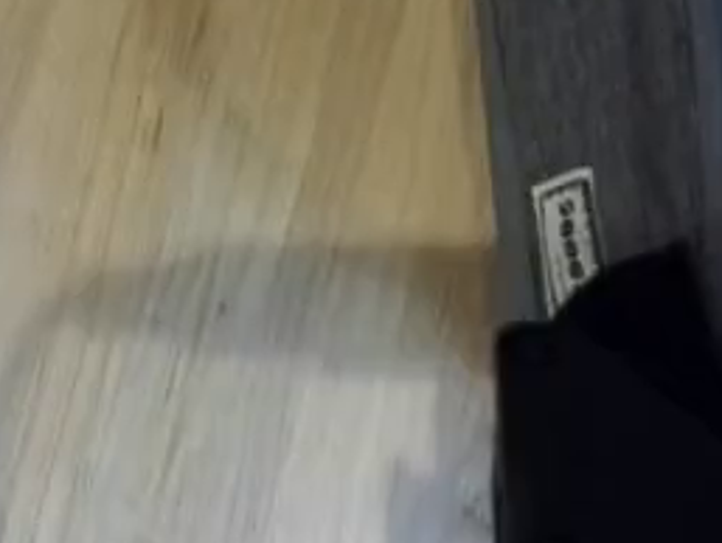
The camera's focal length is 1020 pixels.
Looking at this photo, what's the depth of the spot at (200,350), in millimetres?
275
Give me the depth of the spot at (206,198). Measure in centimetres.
27.8
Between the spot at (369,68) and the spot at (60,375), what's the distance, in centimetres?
11.4
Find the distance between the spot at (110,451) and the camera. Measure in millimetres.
274
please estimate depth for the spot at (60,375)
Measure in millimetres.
277
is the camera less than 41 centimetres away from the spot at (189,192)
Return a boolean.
true
